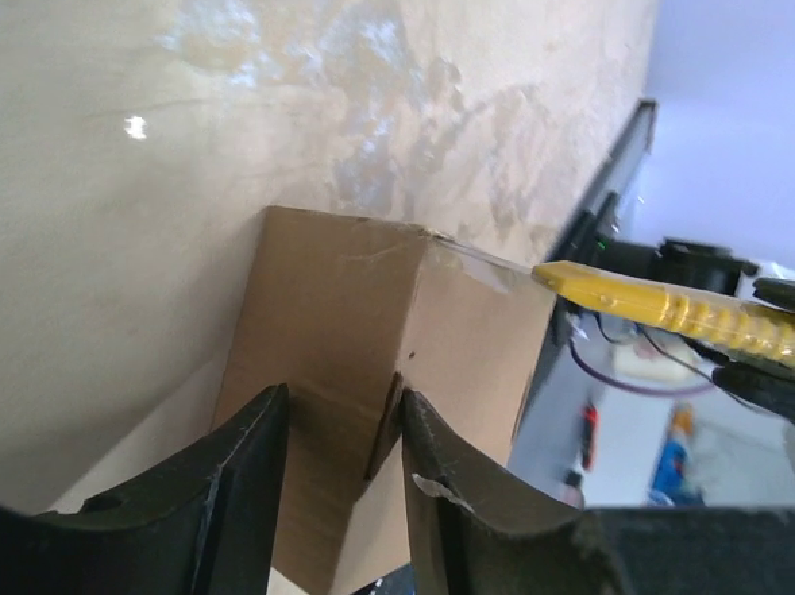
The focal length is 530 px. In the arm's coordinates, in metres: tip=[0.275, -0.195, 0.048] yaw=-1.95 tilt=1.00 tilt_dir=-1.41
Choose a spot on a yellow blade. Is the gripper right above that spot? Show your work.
Yellow blade: pixel (660, 305)
Where the gripper would land: (259, 362)
Error right in the picture ≈ 0.023 m
Error up in the picture ≈ 0.037 m
Picture right, in the arm's axes = (cos(yaw), sin(yaw)) = (cos(-1.95), sin(-1.95)) = (-0.370, -0.929)
Picture up, in the arm's axes = (-sin(yaw), cos(yaw)) = (0.929, -0.370)
Move = error right * picture right + error up * picture up = 0.023 * (-0.370, -0.929) + 0.037 * (0.929, -0.370) = (0.026, -0.035) m
New position = tip + move = (0.275, -0.195) + (0.026, -0.035) = (0.301, -0.230) m
Length of the move = sqrt(0.026^2 + (-0.035)^2) = 0.044 m
Lined up (within 0.02 m)? 0.044 >= 0.02, so no
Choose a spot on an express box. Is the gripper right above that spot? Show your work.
Express box: pixel (338, 333)
Where the gripper would land: (259, 362)
Error right in the picture ≈ 0.002 m
Error up in the picture ≈ 0.018 m
Picture right, in the arm's axes = (cos(yaw), sin(yaw)) = (cos(-1.95), sin(-1.95)) = (-0.370, -0.929)
Picture up, in the arm's axes = (-sin(yaw), cos(yaw)) = (0.929, -0.370)
Move = error right * picture right + error up * picture up = 0.002 * (-0.370, -0.929) + 0.018 * (0.929, -0.370) = (0.016, -0.009) m
New position = tip + move = (0.275, -0.195) + (0.016, -0.009) = (0.291, -0.204) m
Length of the move = sqrt(0.016^2 + (-0.009)^2) = 0.018 m
Lined up (within 0.02 m)? 0.018 < 0.02, so yes
